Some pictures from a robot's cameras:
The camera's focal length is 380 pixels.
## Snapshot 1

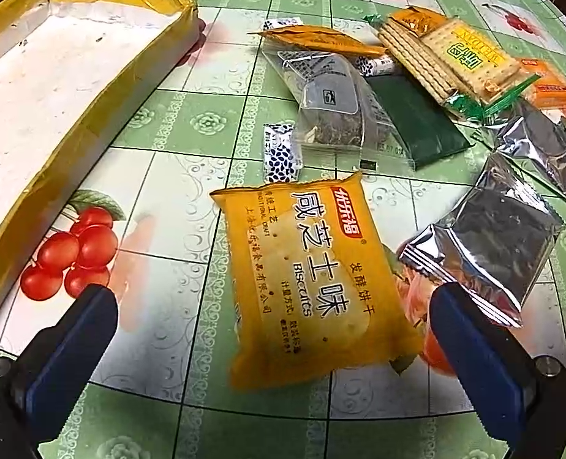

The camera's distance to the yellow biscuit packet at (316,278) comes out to 15.7 cm.
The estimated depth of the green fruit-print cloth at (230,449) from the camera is 13.4 cm.
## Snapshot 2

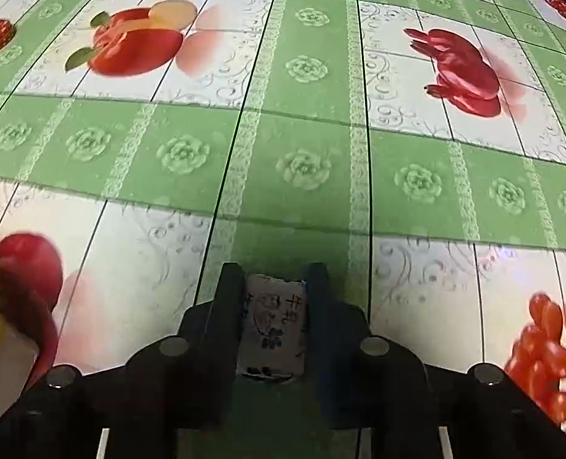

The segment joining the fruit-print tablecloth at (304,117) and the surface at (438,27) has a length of 14.7 cm.
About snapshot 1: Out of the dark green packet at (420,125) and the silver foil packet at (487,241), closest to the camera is the silver foil packet.
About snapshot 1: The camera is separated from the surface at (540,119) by 22.8 cm.
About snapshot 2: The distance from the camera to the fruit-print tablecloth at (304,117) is 17.0 cm.
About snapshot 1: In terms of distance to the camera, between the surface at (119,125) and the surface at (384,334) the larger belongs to the surface at (119,125).
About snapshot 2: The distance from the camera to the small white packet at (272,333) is 11.6 cm.
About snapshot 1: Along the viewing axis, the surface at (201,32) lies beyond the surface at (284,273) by 12.7 cm.
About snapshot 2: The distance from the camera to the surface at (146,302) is 12.5 cm.
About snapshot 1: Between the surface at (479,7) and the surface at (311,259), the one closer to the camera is the surface at (311,259).
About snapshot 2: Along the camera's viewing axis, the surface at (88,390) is 7.2 cm out.
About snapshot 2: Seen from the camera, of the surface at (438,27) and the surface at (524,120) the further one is the surface at (438,27).
